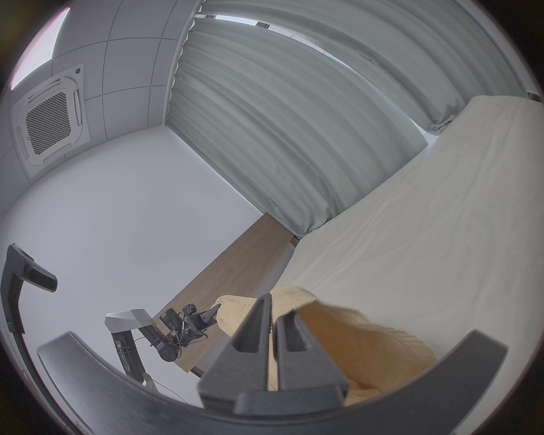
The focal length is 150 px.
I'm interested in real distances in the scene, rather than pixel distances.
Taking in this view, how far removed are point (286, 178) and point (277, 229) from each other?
529 millimetres

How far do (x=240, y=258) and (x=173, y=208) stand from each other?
2.482 feet

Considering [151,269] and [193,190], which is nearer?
[151,269]

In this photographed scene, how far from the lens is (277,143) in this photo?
116.1cm

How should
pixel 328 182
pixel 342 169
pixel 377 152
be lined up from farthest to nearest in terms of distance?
1. pixel 328 182
2. pixel 342 169
3. pixel 377 152

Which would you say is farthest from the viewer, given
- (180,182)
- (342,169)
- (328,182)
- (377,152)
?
(180,182)

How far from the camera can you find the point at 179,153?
154.8 cm

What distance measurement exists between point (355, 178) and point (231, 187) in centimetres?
127.6

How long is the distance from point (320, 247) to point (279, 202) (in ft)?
2.175

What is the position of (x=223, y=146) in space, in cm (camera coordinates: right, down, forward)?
(-50.3, -75.3, 141.6)

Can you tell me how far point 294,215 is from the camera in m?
1.474

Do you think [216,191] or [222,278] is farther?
[216,191]

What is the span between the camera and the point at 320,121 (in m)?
0.902

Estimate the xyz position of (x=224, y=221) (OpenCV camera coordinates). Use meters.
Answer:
(-0.457, 0.033, 1.377)

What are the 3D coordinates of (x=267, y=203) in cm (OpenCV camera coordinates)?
(-5.0, -15.5, 155.6)

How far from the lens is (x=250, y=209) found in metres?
1.615

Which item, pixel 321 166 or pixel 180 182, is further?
pixel 180 182

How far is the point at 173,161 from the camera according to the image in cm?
145.3

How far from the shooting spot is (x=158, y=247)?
95.2 centimetres

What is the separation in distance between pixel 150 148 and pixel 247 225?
5.095 feet

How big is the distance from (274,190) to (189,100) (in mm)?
1483

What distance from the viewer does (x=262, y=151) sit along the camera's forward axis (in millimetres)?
1274

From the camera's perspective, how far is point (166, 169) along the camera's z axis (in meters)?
1.352
